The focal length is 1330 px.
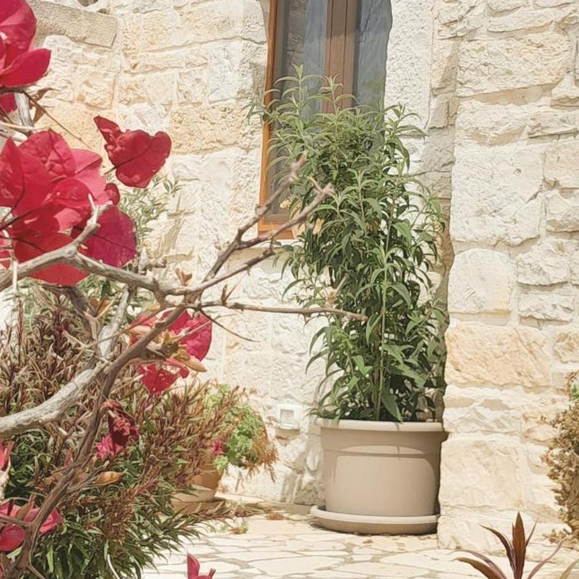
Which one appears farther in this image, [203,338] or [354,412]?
[354,412]

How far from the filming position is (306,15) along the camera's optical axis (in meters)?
7.94

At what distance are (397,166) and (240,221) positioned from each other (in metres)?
1.57

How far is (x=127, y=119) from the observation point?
28.5 ft

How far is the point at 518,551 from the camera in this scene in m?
1.21

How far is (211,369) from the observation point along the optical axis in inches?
313

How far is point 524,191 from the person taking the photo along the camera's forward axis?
583cm

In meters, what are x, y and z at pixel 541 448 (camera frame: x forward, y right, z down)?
(5.73, 1.08, 0.68)

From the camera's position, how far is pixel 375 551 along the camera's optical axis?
604 cm

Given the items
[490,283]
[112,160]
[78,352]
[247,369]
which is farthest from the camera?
[247,369]

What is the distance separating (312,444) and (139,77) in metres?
2.78

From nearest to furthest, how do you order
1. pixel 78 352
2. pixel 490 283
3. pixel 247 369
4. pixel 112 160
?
1. pixel 112 160
2. pixel 78 352
3. pixel 490 283
4. pixel 247 369

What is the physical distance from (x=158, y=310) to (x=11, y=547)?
37 centimetres

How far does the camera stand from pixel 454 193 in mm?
6136

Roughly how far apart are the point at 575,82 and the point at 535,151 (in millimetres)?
358

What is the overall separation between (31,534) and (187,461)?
2.97m

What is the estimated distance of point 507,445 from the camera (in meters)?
5.86

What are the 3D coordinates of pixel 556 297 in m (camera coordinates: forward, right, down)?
(5.71, 1.15, 0.03)

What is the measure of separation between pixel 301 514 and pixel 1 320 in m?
2.32

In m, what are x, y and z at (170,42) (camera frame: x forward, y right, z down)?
(8.44, -0.76, -1.57)

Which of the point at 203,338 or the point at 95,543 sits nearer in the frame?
the point at 203,338

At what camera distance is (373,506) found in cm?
644

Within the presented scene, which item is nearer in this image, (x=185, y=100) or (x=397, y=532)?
(x=397, y=532)
